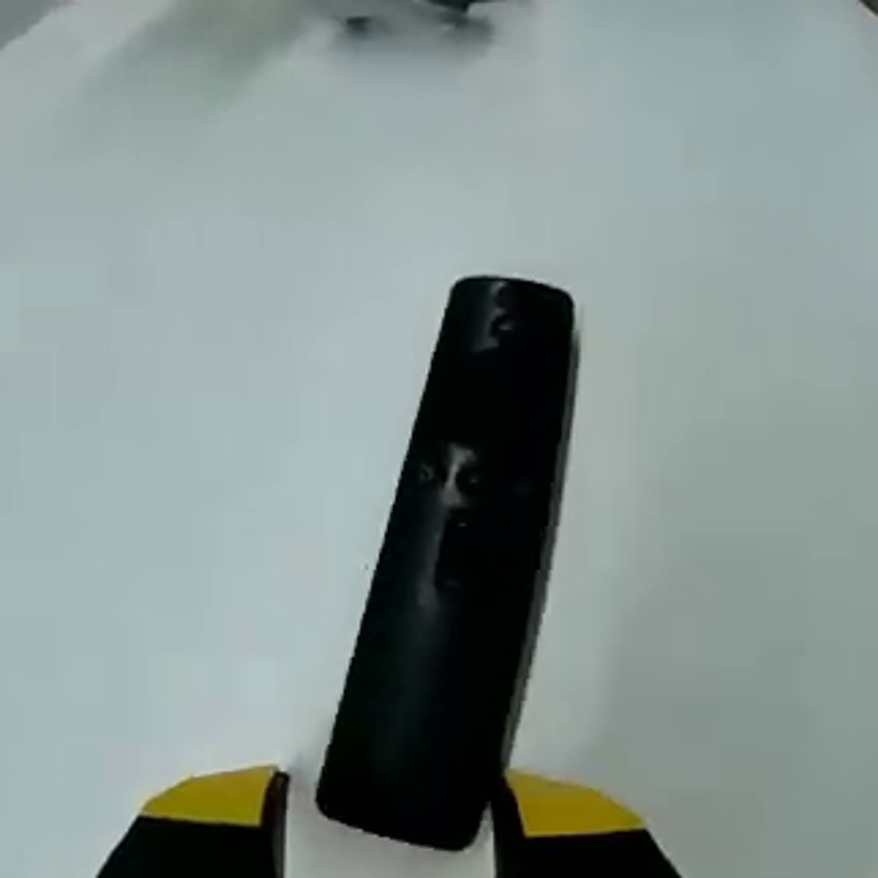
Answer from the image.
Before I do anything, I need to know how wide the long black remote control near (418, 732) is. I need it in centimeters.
3.9 centimeters.
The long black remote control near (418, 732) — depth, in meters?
0.117 meters.
